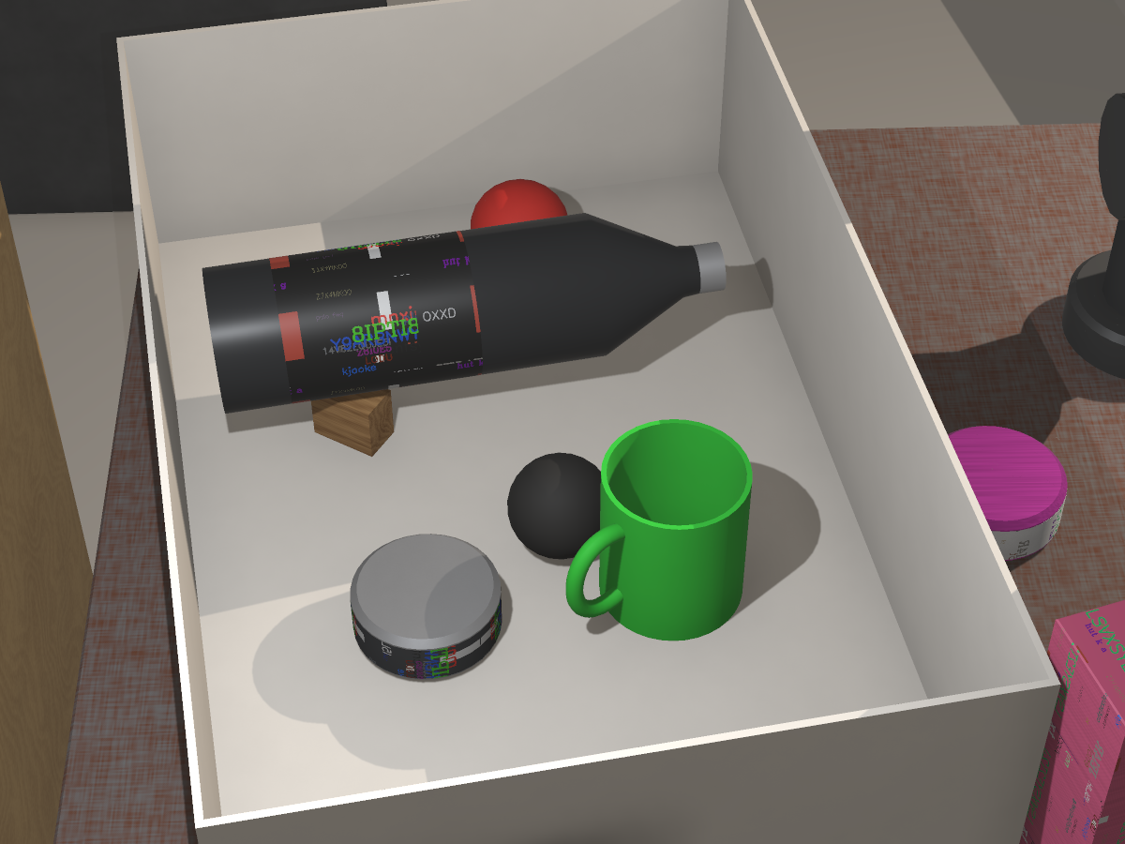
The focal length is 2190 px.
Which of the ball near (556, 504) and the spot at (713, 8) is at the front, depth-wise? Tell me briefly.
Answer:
the ball near (556, 504)
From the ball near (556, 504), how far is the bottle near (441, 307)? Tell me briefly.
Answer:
They're about 0.14 m apart.
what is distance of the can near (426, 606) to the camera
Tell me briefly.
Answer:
Maybe 1.22 m.
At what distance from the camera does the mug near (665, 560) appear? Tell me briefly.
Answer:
Depth: 1.20 m.
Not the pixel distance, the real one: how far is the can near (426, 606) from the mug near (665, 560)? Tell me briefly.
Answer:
About 0.14 m, straight-line.
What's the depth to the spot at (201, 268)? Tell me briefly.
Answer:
1.47 m.
